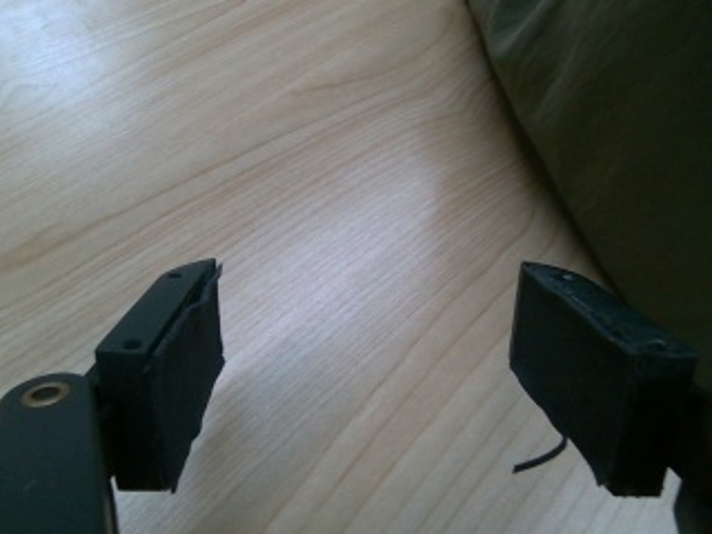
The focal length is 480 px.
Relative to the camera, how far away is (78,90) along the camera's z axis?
0.169m

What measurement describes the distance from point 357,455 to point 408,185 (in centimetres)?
9.5

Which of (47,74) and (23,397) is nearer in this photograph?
(23,397)

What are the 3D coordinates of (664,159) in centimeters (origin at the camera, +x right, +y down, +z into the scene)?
(9.1, -3.2, 14.8)

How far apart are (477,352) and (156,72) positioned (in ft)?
0.510

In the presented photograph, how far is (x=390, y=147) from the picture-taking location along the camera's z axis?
0.606ft

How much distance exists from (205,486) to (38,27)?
184mm

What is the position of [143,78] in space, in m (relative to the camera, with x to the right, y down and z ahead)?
(-0.081, -0.072, 0.177)

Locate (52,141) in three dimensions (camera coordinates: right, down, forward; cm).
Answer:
(-10.4, -4.3, 15.7)

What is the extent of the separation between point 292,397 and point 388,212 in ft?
0.237

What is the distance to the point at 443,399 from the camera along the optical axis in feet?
0.466

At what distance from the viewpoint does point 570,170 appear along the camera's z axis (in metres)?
0.180

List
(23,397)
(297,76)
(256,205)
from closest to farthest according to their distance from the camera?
(23,397)
(256,205)
(297,76)

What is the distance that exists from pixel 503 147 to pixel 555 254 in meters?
0.049

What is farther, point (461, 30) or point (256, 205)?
point (461, 30)

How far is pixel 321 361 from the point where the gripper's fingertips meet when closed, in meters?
0.037

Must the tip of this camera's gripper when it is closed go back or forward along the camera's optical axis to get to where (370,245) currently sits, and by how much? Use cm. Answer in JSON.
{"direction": "forward", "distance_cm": 4.9}

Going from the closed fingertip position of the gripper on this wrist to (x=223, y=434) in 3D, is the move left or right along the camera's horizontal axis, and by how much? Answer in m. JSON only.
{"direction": "left", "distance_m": 0.038}

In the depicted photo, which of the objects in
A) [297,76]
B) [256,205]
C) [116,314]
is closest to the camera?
[116,314]

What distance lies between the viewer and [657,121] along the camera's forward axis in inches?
5.78

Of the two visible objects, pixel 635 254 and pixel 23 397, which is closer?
pixel 23 397

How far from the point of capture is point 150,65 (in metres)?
0.181

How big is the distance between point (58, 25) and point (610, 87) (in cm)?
20.5

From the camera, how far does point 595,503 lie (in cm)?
13.6

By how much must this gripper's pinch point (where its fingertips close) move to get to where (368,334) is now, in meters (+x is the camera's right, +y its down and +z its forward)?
(0.001, 0.014, 0.034)

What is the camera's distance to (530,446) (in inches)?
5.53

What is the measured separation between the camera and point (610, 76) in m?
0.157
